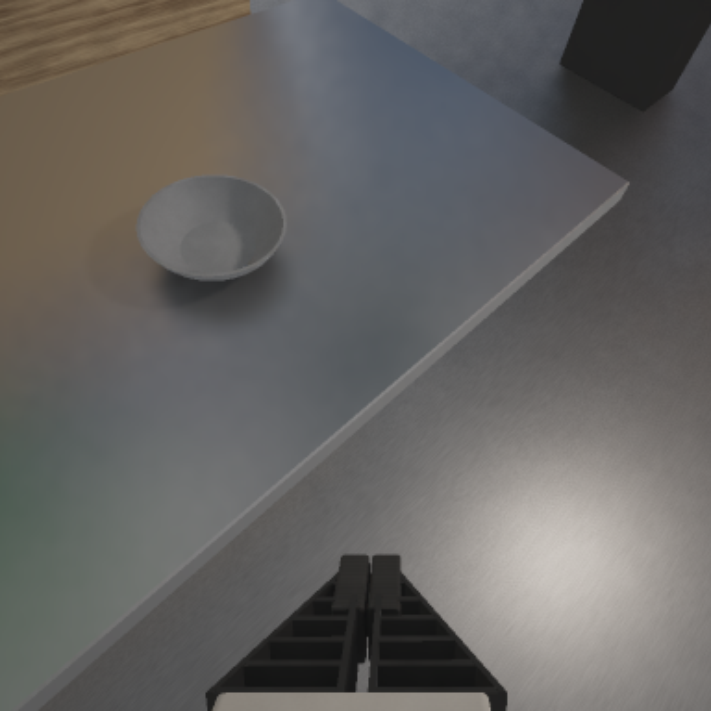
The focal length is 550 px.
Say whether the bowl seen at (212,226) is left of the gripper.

yes

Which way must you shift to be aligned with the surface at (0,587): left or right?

left

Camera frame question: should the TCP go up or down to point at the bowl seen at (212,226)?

up

